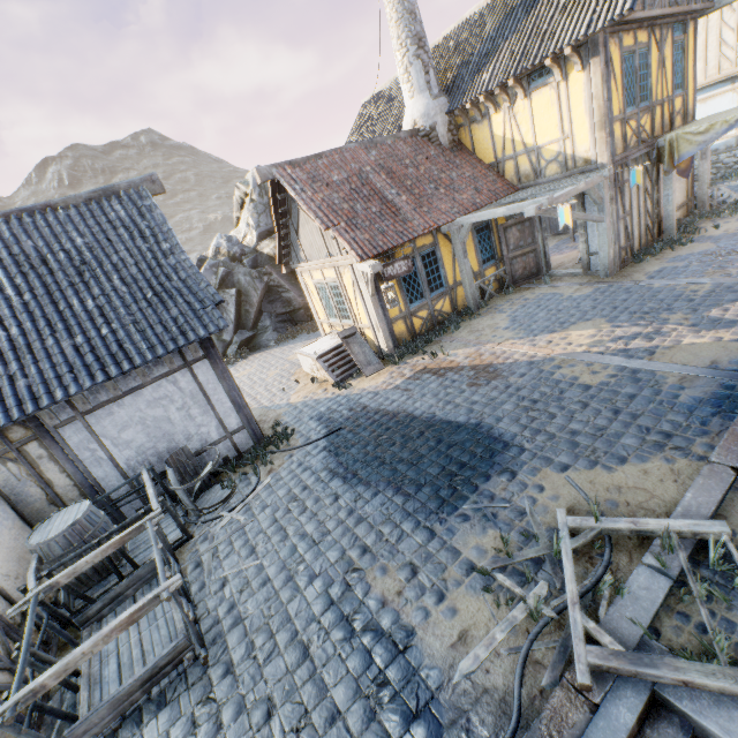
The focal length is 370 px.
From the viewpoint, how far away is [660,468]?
4.67m

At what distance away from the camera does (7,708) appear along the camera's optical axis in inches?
135

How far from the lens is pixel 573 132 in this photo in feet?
32.8

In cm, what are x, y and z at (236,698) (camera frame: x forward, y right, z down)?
(389, -139, 347)

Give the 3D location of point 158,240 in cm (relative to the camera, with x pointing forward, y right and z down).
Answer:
(738, -421, -257)

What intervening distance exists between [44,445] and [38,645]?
10.8 ft

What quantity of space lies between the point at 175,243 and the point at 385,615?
24.3ft

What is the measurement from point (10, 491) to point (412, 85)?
1464 centimetres

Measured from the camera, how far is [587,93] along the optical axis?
30.6 ft

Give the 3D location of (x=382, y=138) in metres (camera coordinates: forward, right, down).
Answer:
(11.64, 0.42, -7.26)

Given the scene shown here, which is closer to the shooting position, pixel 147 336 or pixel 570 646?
pixel 570 646

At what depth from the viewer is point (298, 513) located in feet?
20.1

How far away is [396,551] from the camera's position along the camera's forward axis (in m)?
4.86

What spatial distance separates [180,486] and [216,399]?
1.93m

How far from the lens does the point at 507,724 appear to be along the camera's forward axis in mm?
3031

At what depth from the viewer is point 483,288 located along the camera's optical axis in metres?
12.4

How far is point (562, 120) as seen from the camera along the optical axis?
10.1m

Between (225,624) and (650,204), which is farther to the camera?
(650,204)

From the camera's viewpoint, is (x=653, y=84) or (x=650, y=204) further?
(x=650, y=204)

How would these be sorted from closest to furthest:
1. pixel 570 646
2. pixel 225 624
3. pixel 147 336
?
pixel 570 646 → pixel 225 624 → pixel 147 336

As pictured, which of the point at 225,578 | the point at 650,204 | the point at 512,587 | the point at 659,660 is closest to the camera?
the point at 659,660

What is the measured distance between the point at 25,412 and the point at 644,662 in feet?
26.4

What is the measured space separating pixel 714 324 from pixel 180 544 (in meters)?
10.5
